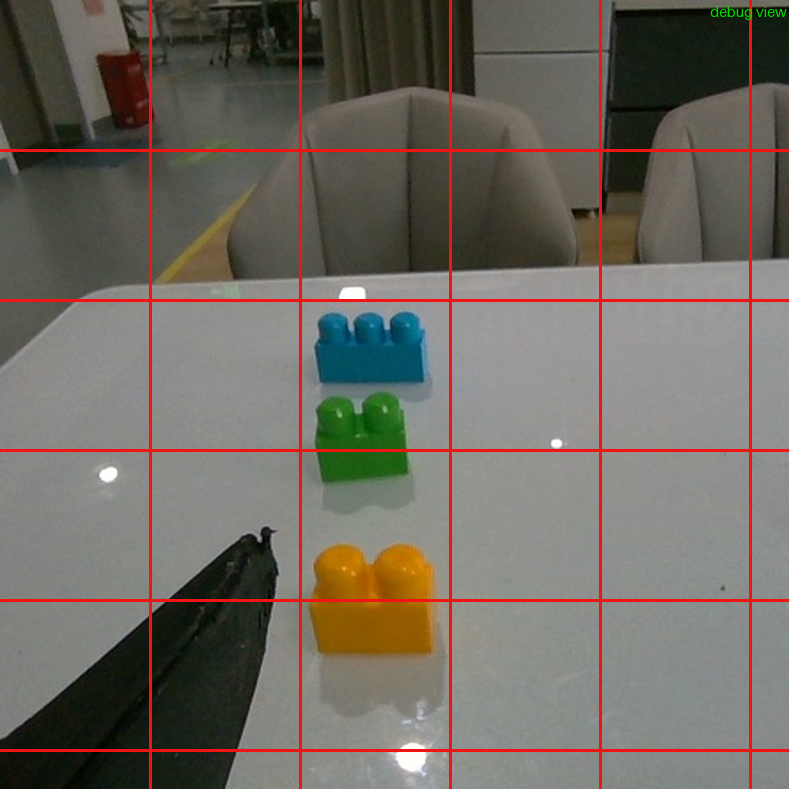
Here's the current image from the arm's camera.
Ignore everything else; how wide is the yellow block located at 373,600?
Approx. 6.5 centimetres.
